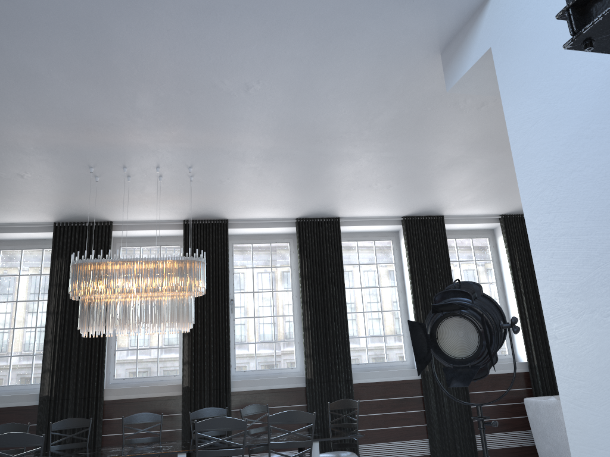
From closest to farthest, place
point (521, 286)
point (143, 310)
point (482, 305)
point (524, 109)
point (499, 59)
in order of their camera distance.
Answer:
point (482, 305)
point (524, 109)
point (499, 59)
point (143, 310)
point (521, 286)

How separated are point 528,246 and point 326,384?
355 centimetres

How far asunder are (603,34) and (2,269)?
24.8 feet

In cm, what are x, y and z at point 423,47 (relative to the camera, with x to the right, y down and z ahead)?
(81, -110, 361)

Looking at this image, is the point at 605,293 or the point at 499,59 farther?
the point at 499,59

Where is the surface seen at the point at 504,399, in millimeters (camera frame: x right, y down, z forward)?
(2661, 2570, 7049)

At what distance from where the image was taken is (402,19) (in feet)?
10.9

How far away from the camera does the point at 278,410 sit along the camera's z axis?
6600 millimetres

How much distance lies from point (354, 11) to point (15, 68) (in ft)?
7.49

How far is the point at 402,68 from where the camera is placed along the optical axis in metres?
3.85

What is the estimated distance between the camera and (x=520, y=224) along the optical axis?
7809 mm

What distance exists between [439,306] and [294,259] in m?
5.65

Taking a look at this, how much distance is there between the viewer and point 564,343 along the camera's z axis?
8.21 ft

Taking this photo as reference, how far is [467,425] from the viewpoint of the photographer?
269 inches

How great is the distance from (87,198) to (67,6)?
11.2ft

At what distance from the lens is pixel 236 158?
5231 millimetres

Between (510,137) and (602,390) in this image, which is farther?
(510,137)

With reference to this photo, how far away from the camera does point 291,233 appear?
768 cm

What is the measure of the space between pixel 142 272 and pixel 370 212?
3.42 m

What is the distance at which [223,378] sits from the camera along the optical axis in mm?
6573

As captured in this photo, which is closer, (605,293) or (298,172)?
(605,293)

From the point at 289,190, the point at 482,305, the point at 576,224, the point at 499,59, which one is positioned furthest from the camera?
the point at 289,190

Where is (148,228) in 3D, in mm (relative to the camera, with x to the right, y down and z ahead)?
(-2104, 288, 7075)
